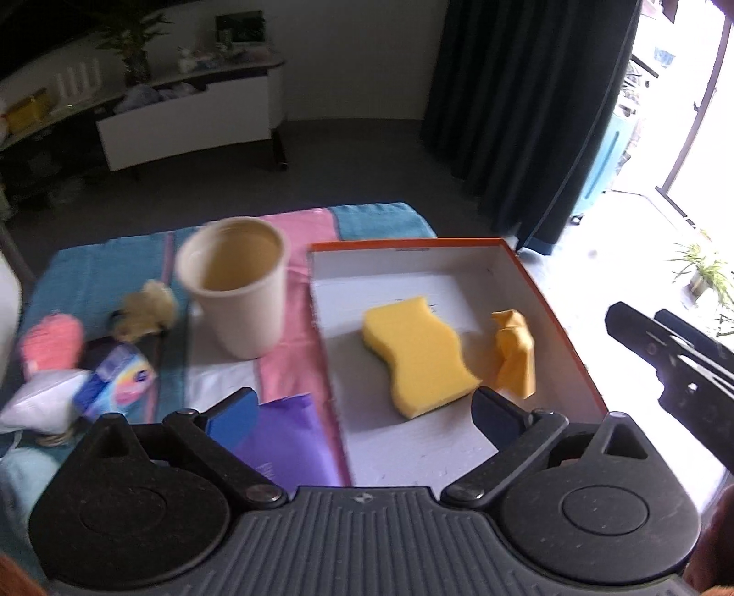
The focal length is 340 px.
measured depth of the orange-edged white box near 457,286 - 37 cm.
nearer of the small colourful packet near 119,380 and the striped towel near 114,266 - The small colourful packet.
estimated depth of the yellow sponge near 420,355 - 27 cm.
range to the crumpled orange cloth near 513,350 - 28 cm.
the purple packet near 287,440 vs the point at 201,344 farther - The point at 201,344.
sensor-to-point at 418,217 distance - 45 cm.
